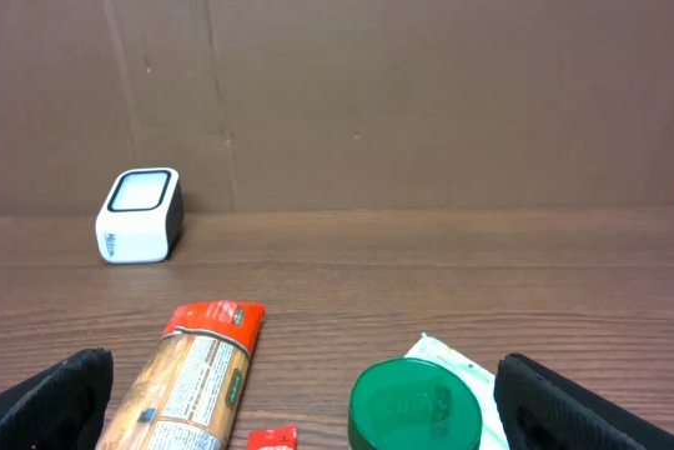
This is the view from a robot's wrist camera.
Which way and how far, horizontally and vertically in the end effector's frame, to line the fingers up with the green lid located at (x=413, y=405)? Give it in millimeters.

right by 54 millimeters, then down by 92 millimeters

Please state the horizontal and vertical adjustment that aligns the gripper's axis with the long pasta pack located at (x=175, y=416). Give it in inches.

left by 3 inches, then down by 6 inches

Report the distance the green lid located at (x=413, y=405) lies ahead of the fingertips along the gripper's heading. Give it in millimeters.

71 millimeters

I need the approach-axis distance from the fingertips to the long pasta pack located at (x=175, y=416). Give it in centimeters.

11 centimeters

